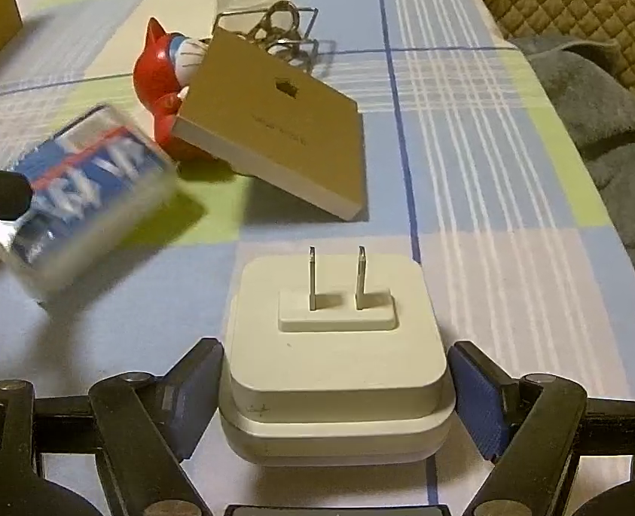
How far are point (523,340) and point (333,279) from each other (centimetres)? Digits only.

8.8

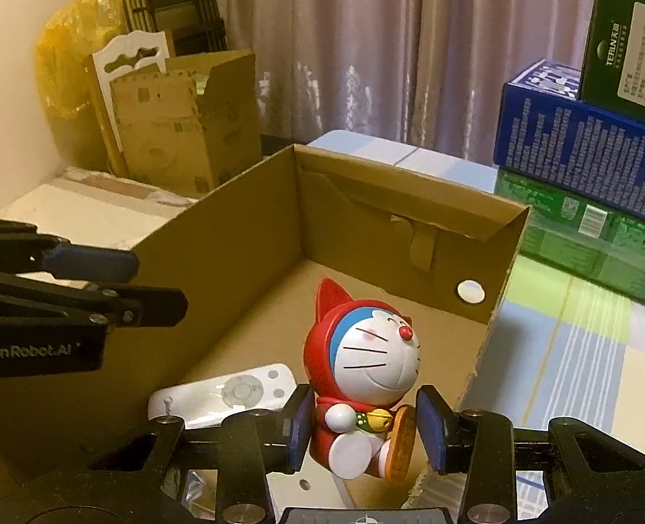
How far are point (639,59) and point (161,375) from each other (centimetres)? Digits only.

47.7

